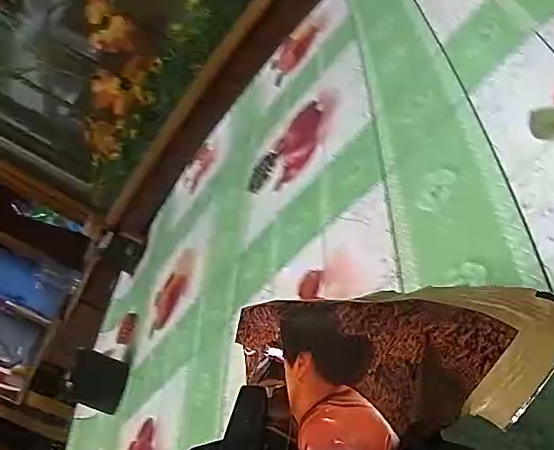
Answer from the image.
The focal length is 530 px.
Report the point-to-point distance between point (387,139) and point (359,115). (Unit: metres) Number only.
0.053

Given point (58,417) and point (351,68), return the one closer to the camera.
point (351,68)

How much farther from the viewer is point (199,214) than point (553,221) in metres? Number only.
0.407

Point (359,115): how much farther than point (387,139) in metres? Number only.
0.047

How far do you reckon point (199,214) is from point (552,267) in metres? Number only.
0.449

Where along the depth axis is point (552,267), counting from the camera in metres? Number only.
0.149

